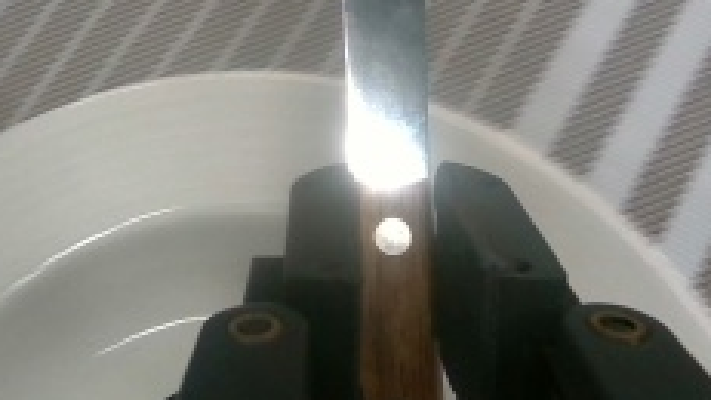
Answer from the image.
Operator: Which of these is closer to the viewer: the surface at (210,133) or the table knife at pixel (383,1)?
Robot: The table knife at pixel (383,1).
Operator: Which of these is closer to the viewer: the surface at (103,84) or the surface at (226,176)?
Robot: The surface at (226,176).
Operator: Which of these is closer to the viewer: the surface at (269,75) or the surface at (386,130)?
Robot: The surface at (386,130).
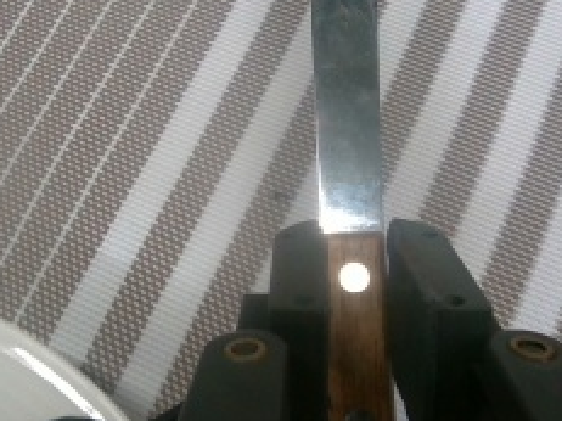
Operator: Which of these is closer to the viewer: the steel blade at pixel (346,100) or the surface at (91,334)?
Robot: The steel blade at pixel (346,100).
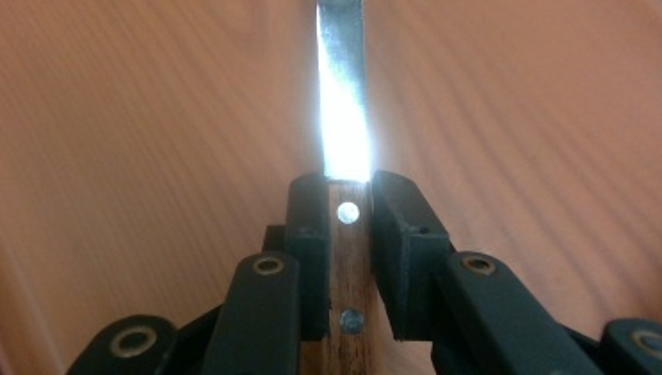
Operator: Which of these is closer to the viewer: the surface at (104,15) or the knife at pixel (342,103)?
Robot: The knife at pixel (342,103).
